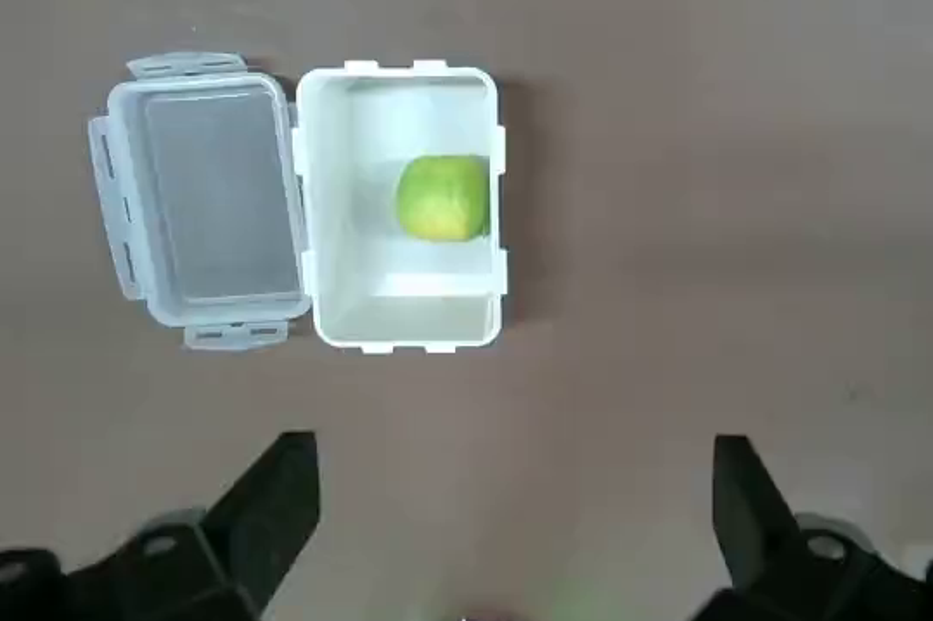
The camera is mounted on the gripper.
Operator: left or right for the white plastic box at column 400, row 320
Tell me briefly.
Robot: Left!
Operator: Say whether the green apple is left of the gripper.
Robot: Yes.
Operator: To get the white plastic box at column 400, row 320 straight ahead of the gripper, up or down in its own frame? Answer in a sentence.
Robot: Go down.
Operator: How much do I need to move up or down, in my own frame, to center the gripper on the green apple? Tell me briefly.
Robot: Just 2.7 centimeters up.
